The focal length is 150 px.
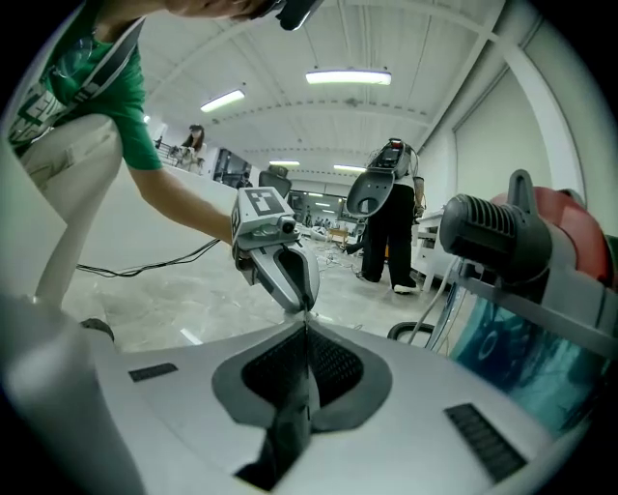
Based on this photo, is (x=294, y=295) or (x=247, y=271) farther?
(x=247, y=271)

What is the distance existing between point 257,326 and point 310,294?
369 mm

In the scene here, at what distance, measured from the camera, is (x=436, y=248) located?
44.89 inches

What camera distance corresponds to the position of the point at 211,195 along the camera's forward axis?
92.7 centimetres

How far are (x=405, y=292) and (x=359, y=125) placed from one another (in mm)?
3550

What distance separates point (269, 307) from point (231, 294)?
0.19m

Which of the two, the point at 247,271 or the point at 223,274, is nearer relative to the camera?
the point at 247,271

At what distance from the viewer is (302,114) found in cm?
255.7

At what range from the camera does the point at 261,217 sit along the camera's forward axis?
191mm

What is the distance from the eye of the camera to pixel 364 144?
3.29 m

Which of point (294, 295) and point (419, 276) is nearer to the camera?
point (294, 295)

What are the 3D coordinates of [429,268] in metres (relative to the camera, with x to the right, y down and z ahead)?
(1.183, 0.183, 1.194)

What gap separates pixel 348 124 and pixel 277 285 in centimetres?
394.2

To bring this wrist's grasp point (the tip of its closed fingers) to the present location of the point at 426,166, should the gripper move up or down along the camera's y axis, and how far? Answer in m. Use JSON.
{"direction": "up", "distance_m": 1.820}

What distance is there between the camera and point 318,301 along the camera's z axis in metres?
0.70

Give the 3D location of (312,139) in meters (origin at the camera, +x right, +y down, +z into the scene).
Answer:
(0.070, -3.169, 3.579)

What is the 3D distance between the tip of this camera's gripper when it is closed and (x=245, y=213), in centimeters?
14.7

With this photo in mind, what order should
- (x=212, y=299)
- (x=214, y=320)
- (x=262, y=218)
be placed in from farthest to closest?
1. (x=212, y=299)
2. (x=214, y=320)
3. (x=262, y=218)

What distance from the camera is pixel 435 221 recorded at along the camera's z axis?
1.22 meters

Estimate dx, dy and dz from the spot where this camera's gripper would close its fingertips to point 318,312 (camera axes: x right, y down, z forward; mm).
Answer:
(42, 216, 483)

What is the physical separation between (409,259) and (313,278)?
1.16m

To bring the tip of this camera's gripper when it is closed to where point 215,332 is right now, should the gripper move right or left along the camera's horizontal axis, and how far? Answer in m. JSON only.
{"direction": "left", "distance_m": 0.269}

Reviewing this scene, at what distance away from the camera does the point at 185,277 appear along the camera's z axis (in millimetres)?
576

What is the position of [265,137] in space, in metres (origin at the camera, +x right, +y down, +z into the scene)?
(-1.358, -3.393, 3.640)

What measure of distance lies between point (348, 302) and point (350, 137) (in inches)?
161.71

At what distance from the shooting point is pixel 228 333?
0.36 metres

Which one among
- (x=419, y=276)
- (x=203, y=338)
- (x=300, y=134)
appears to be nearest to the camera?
(x=203, y=338)
